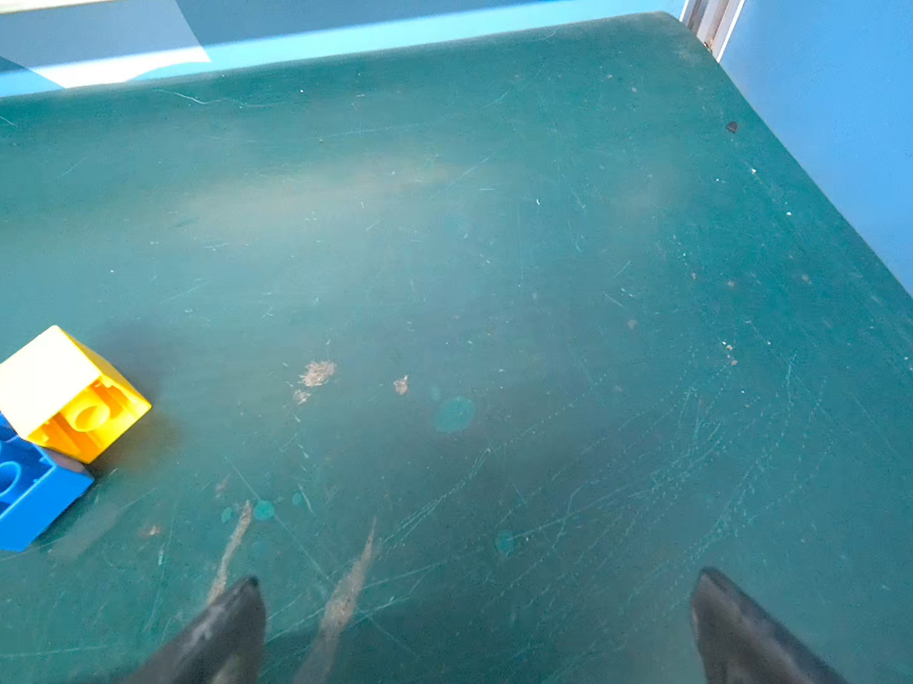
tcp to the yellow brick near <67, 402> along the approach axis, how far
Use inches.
approx. 3.2 inches
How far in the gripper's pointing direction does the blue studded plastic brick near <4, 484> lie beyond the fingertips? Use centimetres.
approx. 6.8 centimetres
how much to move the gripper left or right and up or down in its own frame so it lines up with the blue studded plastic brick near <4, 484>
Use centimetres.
left: 18.0 centimetres, down: 3.0 centimetres
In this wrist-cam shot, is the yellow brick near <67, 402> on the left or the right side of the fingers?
left
